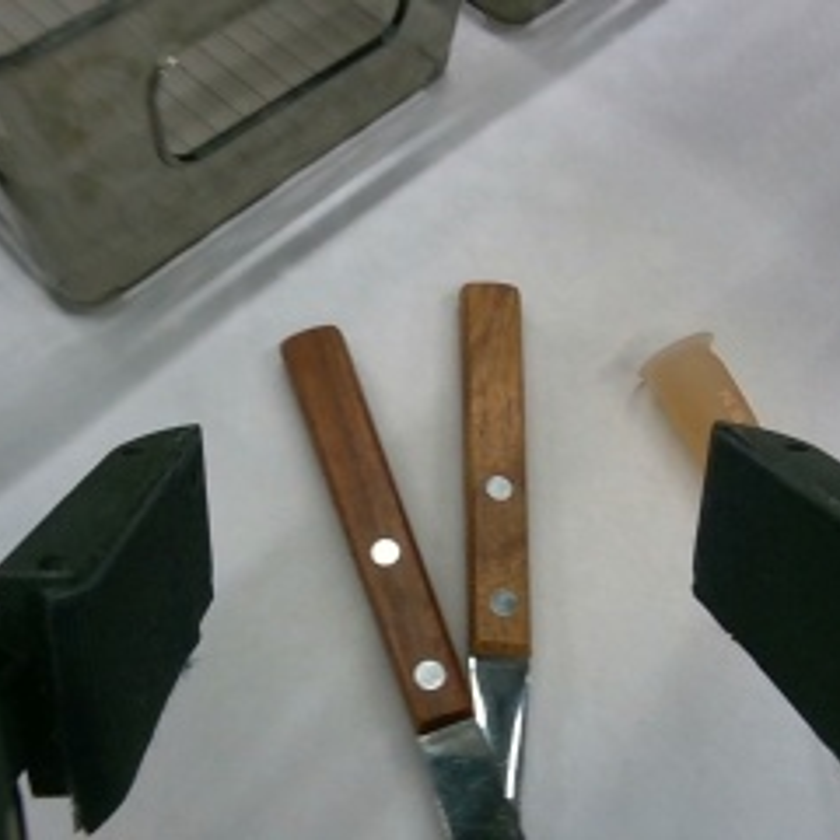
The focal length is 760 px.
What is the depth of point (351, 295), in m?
0.209
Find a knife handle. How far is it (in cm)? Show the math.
Location: (316, 355)
Opposite edges: (307, 335), (446, 723)
Size in the image = √((446 - 307)² + (723 - 335)²) = 412 px
Physical size ≈ 9.5 cm
Depth = focal length · physical size / size in the image = 760 · 9.5 / 412 = 17.5 cm
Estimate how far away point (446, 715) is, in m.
0.151
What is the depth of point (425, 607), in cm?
16.0
